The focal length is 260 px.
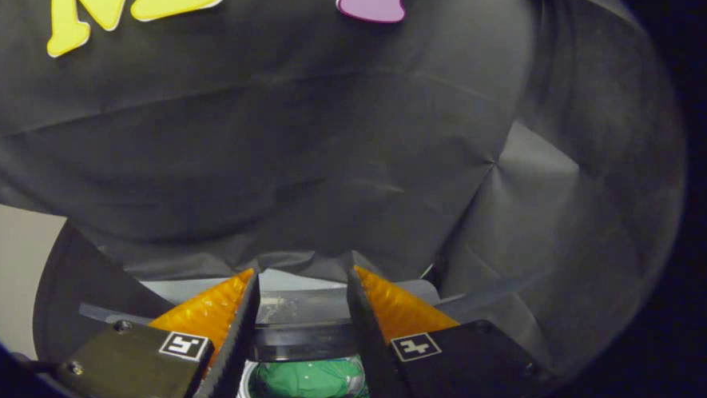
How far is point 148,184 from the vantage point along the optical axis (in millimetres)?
476

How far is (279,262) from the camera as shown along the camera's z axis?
102.5 cm

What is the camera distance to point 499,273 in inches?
21.05

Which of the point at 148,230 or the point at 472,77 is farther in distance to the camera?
the point at 148,230

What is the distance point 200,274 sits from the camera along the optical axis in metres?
0.974

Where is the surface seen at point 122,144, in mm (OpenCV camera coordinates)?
(-471, -118, 358)

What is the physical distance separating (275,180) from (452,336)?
0.591 m

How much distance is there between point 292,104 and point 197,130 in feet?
0.641

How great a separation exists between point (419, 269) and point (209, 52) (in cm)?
93.4

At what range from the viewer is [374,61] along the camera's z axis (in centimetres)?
40.9

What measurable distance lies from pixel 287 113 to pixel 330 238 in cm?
56.7

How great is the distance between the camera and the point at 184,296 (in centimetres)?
90.7

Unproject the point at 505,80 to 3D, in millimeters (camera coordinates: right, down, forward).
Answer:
(317, -250, 389)

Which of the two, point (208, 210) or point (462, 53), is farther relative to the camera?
point (208, 210)

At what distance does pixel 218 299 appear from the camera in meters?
0.106

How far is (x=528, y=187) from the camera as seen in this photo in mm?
452

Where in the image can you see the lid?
(302, 312)

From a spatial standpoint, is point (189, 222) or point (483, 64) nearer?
point (483, 64)
